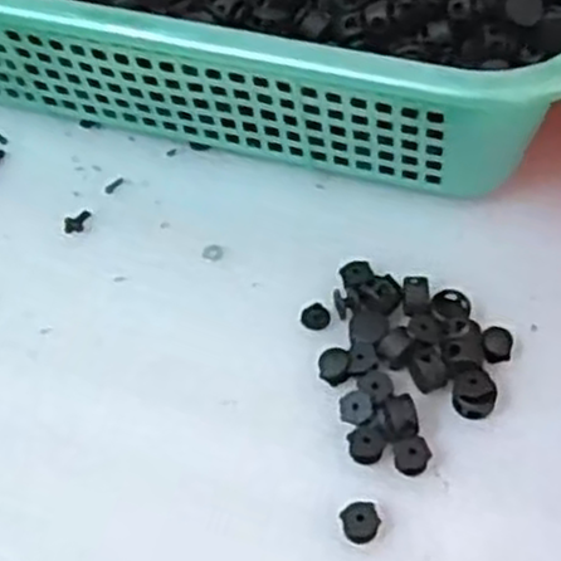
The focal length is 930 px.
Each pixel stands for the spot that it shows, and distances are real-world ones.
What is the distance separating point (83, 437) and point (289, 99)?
0.541ft

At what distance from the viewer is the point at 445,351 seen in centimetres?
37.9

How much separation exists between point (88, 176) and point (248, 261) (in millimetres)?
97

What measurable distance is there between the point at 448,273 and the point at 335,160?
0.07 metres

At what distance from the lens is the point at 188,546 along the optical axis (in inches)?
14.04

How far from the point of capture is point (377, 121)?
0.39m

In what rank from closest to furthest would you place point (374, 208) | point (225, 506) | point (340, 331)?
point (225, 506), point (340, 331), point (374, 208)

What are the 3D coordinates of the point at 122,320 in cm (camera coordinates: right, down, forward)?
(-7.0, 1.7, 41.8)

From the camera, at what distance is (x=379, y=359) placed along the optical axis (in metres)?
0.39

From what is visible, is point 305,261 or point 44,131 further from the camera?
point 44,131

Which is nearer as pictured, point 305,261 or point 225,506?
point 225,506

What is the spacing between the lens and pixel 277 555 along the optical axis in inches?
13.83

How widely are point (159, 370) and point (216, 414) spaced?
33mm

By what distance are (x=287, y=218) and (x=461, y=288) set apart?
89 mm

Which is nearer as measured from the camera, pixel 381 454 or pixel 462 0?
pixel 381 454

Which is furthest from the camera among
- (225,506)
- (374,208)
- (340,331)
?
(374,208)

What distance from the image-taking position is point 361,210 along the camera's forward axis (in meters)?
0.44

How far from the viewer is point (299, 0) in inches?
17.23

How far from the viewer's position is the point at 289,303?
414 mm

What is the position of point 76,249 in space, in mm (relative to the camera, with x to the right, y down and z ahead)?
(-95, -15, 439)

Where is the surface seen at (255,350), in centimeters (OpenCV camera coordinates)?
(-1.0, 2.9, 40.2)

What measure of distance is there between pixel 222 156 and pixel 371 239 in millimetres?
93

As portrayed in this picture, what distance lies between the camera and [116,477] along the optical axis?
14.78 inches
